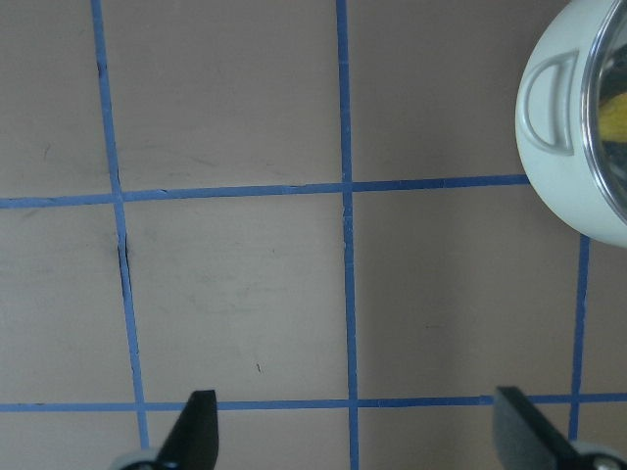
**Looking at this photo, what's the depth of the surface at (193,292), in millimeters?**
The surface at (193,292) lies at roughly 488 mm from the camera.

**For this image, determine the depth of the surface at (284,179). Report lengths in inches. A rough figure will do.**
The camera is separated from the surface at (284,179) by 18 in.

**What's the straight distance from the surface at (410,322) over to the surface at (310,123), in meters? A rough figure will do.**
Measured point to point, the surface at (410,322) and the surface at (310,123) are 0.23 m apart.

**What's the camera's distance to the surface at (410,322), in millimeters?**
The surface at (410,322) lies at roughly 482 mm from the camera.

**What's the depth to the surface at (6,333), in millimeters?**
The surface at (6,333) lies at roughly 506 mm from the camera.

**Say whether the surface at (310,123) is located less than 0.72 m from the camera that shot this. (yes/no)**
Yes

